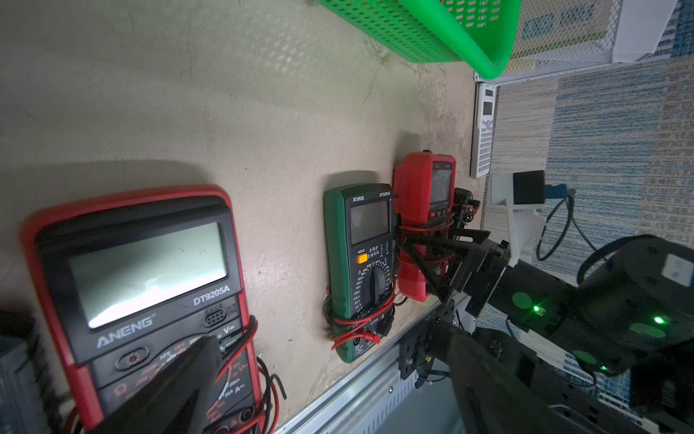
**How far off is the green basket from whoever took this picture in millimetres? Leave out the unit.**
152

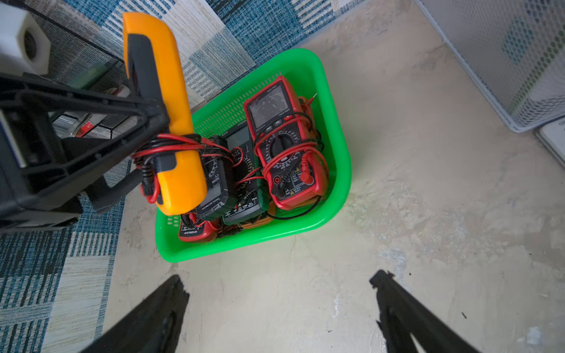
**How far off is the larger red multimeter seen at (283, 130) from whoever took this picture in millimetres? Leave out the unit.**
272

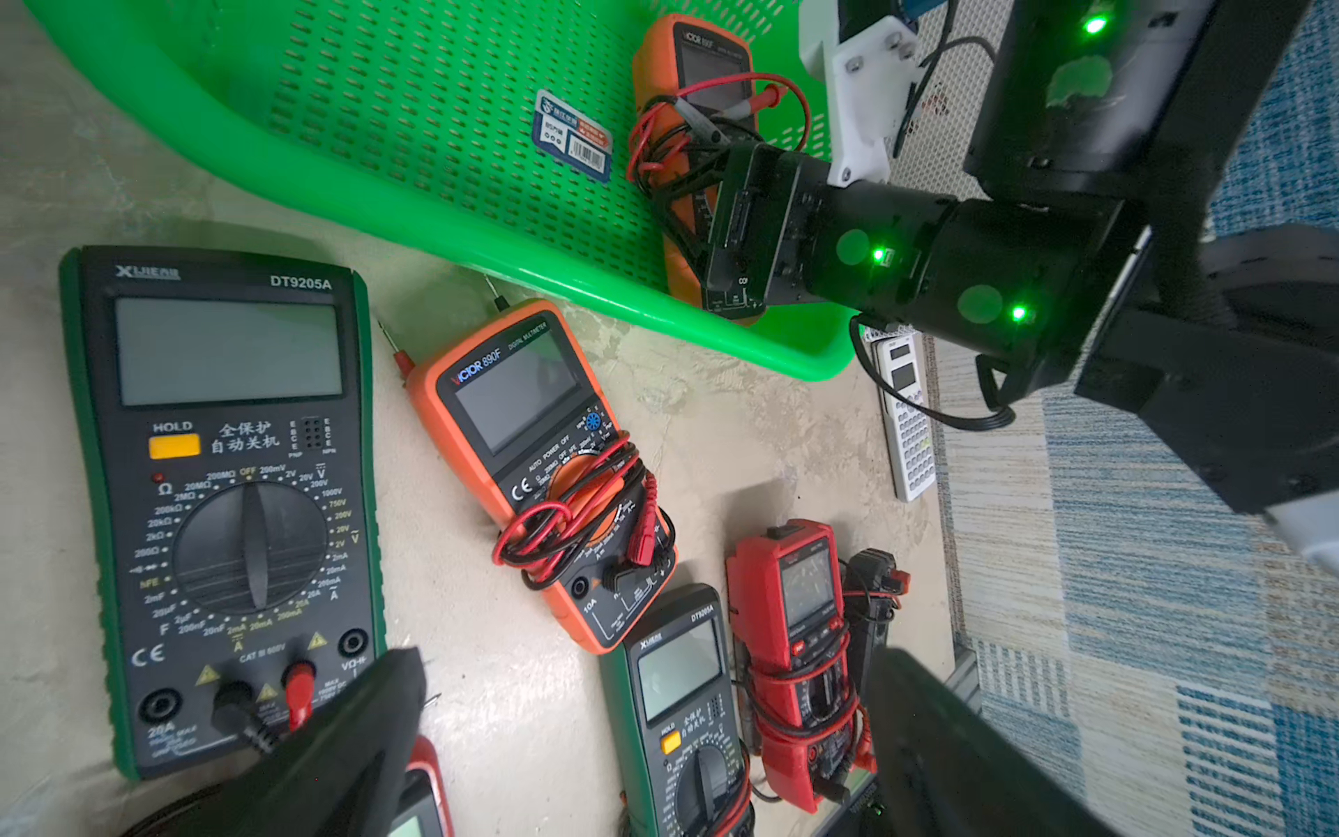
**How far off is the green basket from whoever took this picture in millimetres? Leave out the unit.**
215

